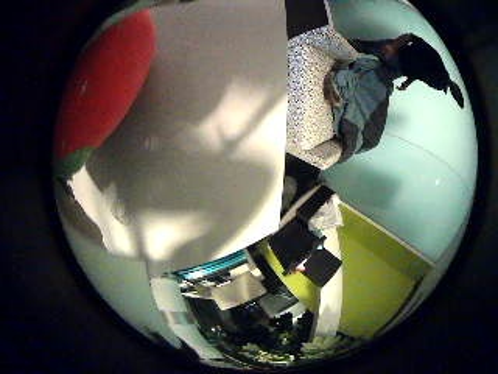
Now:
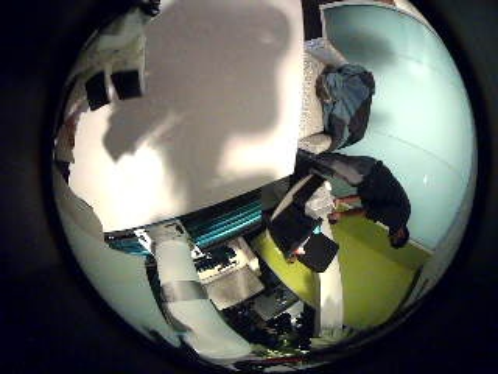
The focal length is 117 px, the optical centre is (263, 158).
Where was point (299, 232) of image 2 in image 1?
[300, 251]
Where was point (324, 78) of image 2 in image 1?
[333, 76]
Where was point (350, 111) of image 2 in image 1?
[365, 114]
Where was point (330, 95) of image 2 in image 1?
[341, 97]
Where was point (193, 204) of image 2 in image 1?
[165, 269]
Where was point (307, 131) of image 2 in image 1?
[312, 142]
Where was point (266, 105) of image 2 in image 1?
[208, 185]
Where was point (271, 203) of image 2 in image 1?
hidden
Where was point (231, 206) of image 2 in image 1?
hidden
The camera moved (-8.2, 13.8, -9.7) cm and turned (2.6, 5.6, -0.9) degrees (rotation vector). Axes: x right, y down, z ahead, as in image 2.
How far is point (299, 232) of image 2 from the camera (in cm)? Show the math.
In image 1: (300, 251)
Lens distortion: too large to triangulate
Depth ≈ 72.9 cm
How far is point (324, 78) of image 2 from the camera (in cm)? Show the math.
In image 1: (333, 76)
Lens distortion: too large to triangulate
Depth ≈ 69.2 cm
